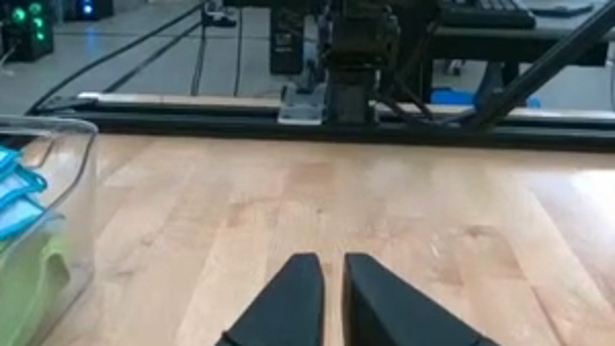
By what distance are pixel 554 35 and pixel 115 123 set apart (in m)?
0.74

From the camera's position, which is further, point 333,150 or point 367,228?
point 333,150

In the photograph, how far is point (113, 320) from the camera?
0.42 meters

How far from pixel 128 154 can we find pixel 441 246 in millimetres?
358

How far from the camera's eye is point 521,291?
46.8 cm

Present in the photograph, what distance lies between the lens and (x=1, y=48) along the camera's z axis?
4323 mm

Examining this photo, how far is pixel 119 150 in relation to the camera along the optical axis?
715 mm

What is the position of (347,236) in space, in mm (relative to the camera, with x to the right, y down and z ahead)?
(31, 51, 539)

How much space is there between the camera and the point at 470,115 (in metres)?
0.76

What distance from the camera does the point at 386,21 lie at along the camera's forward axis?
0.72 meters

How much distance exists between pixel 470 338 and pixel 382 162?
24.65 inches

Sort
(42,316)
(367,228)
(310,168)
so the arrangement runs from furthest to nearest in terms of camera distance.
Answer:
(310,168)
(367,228)
(42,316)

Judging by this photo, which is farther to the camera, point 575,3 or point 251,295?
point 575,3

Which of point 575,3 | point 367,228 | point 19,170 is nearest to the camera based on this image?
point 19,170

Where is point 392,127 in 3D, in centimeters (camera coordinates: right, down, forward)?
(9.4, -5.1, 75.8)

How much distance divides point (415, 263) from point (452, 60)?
0.81 meters

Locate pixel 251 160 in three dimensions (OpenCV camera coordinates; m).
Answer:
(-0.061, -0.013, 0.696)

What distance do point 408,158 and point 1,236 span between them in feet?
1.48

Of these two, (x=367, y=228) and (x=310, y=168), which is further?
(x=310, y=168)

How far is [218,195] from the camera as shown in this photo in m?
0.61

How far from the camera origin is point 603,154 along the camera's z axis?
0.74 meters

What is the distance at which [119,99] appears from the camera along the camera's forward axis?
864mm

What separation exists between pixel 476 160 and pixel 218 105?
0.32 meters
